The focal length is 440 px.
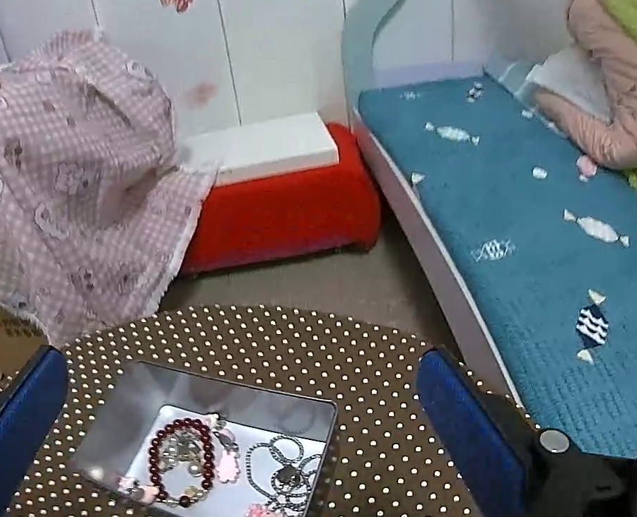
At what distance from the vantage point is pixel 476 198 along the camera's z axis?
93.8 cm

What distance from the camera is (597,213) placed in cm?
86.3

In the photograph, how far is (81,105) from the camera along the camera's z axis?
0.865 m

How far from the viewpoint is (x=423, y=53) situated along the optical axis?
136.6cm

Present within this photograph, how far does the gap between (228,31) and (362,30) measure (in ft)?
1.422

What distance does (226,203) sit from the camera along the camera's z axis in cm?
120.9

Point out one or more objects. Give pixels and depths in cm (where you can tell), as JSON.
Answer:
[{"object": "red bench", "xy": [285, 210], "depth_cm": 126.7}, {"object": "dark red bead bracelet", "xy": [175, 464]}, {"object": "blue mattress", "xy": [596, 263], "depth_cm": 75.7}, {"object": "silver chain", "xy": [288, 464]}, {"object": "pink checked cloth", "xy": [30, 185], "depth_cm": 68.5}, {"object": "silver metal tin", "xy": [115, 422], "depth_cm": 25.3}]

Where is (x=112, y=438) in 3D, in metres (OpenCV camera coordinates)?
(-0.131, 0.124, 0.250)

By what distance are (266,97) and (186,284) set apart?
687mm

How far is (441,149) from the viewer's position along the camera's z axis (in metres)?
1.103

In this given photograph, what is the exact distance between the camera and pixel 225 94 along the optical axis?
4.441 feet

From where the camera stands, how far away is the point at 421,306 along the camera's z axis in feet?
4.200

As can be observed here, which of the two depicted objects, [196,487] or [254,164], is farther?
[254,164]

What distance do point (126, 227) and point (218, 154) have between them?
37.6 centimetres

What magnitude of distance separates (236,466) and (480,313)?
0.580 metres

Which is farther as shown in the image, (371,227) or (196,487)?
(371,227)

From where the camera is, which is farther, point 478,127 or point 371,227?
point 371,227

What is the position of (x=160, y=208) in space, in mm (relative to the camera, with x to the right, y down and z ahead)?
(-441, -140, 1160)
